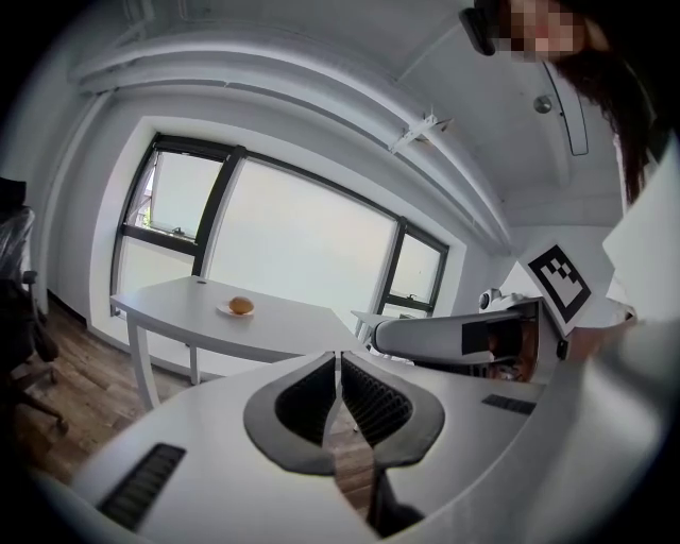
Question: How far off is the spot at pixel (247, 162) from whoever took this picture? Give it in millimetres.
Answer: About 1052 mm from the camera.

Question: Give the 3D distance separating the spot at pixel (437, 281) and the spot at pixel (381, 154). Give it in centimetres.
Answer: Just about 161.8 cm.

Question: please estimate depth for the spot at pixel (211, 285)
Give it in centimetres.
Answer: Its depth is about 71.6 cm.

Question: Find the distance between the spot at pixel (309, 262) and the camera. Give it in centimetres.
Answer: It's about 134.3 cm away.

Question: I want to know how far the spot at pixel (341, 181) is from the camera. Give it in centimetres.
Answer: About 124.4 cm from the camera.

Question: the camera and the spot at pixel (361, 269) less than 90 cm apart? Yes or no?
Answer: no

